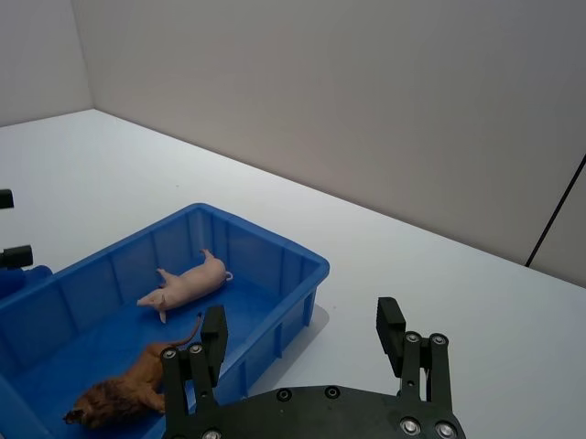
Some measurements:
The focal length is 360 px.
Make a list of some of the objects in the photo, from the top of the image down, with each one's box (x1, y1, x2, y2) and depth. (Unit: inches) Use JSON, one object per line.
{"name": "blue plastic bin", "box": [0, 204, 329, 439], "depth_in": 12.8}
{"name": "pink pig figurine", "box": [136, 249, 233, 323], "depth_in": 14.4}
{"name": "brown lion figurine", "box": [63, 314, 201, 429], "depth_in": 9.9}

